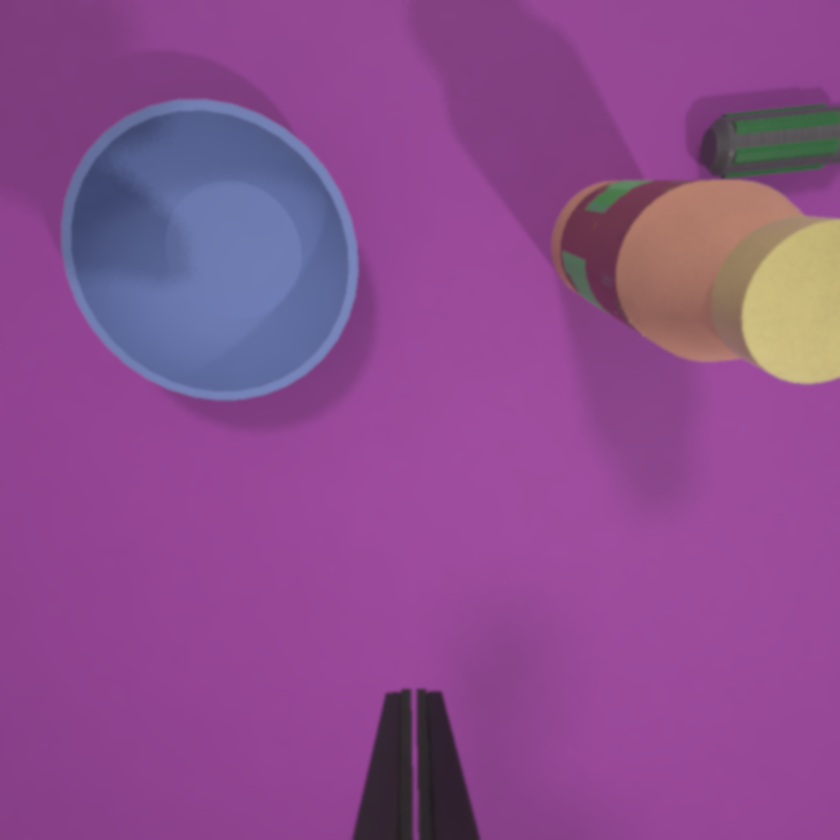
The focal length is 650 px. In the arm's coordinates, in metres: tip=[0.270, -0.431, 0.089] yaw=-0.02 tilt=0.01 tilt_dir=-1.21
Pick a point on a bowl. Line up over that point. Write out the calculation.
Bowl: pixel (209, 249)
Where the gripper would land: (408, 427)
Gap right in the image ≈ -0.070 m
Gap up in the image ≈ 0.073 m
Image right, in the arm's axes = (cos(yaw), sin(yaw)) = (cos(-0.02), sin(-0.02)) = (1.000, -0.020)
Image up, in the arm's axes = (-sin(yaw), cos(yaw)) = (0.020, 1.000)
Move = gap right · image right + gap up · image up = -0.070 · (1.000, -0.020) + 0.073 · (0.020, 1.000) = (-0.069, 0.074) m
New position = tip + move = (0.270, -0.431) + (-0.069, 0.074) = (0.201, -0.357) m
Length of the move = √((-0.069)² + 0.074²) = 0.101 m
Already lined up (within 0.02 m)? 0.101 ≥ 0.02, so no
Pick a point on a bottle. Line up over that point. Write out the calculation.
Bottle: pixel (708, 270)
Where the gripper would land: (408, 427)
Gap right in the image ≈ 0.063 m
Gap up in the image ≈ 0.077 m
Image right, in the arm's axes = (cos(yaw), sin(yaw)) = (cos(-0.02), sin(-0.02)) = (1.000, -0.020)
Image up, in the arm's axes = (-sin(yaw), cos(yaw)) = (0.020, 1.000)
Move = gap right · image right + gap up · image up = 0.063 · (1.000, -0.020) + 0.077 · (0.020, 1.000) = (0.065, 0.076) m
New position = tip + move = (0.270, -0.431) + (0.065, 0.076) = (0.335, -0.355) m
Length of the move = √(0.065² + 0.076²) = 0.100 m
Already lined up (within 0.02 m)? 0.100 ≥ 0.02, so no
